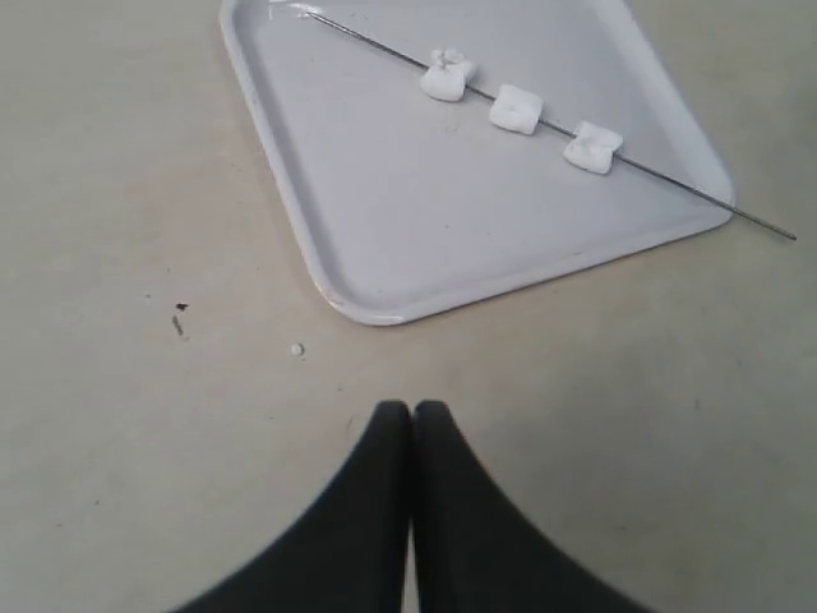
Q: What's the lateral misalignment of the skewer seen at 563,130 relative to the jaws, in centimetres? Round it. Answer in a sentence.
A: For the fingers to line up with the skewer seen at 563,130, the hand should shift 9 centimetres right.
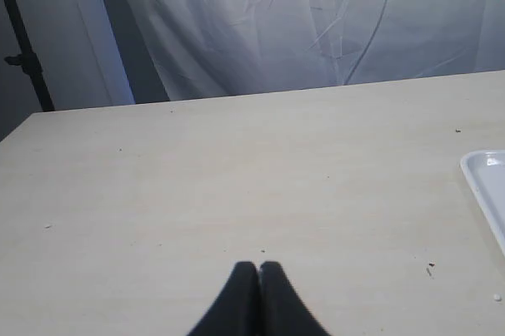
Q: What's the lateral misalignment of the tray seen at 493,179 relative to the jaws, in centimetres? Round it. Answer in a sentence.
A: For the fingers to line up with the tray seen at 493,179, the hand should shift 24 centimetres right.
